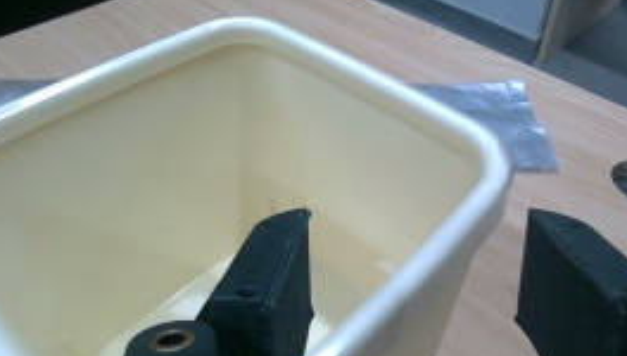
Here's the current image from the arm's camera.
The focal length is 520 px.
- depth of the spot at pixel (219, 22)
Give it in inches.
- 9.7 inches
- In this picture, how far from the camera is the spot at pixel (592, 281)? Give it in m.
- 0.070 meters
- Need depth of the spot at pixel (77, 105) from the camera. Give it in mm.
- 220 millimeters
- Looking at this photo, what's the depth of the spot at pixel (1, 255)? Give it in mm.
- 216 millimeters
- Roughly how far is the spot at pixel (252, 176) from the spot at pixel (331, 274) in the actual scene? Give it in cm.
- 7.5 centimeters
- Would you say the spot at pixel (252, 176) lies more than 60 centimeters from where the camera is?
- no
